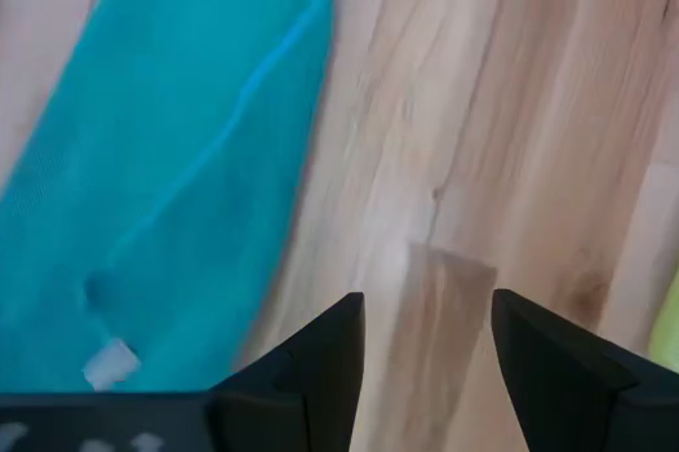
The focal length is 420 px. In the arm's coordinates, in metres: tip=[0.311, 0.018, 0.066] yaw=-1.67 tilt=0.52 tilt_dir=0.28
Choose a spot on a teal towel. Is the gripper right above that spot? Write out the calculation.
Teal towel: pixel (151, 194)
Going straight down, the gripper lands at: (446, 303)
Error right in the picture ≈ -0.148 m
Error up in the picture ≈ 0.055 m
Picture right, in the arm's axes = (cos(yaw), sin(yaw)) = (cos(-1.67), sin(-1.67)) = (-0.099, -0.995)
Picture up, in the arm's axes = (-sin(yaw), cos(yaw)) = (0.995, -0.099)
Move = error right × picture right + error up × picture up = -0.148 × (-0.099, -0.995) + 0.055 × (0.995, -0.099) = (0.069, 0.142) m
Goal = tip + move = (0.311, 0.018) + (0.069, 0.142) = (0.380, 0.160) m
Length of the move = √(0.069² + 0.142²) = 0.158 m
Lined up (within 0.02 m)? 0.158 ≥ 0.02, so no
